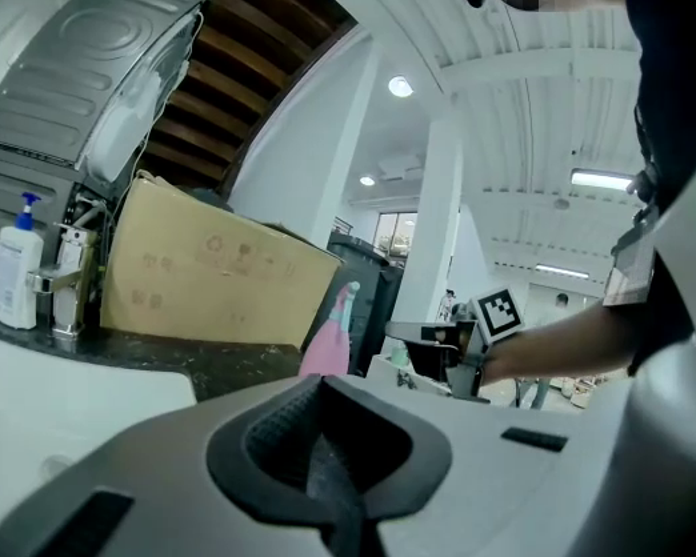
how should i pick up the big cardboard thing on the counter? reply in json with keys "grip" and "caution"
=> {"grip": "hold it with both hands on opposite sides", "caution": "check for loose contents and keep it level as you lift"}
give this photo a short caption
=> wrist camera view of a cluttered counter in a white workshop
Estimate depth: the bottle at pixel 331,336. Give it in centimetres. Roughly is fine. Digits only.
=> 32
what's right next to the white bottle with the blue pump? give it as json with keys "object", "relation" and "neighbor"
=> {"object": "white bottle with blue pump", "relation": "next to", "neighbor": "shiny metal fixture"}
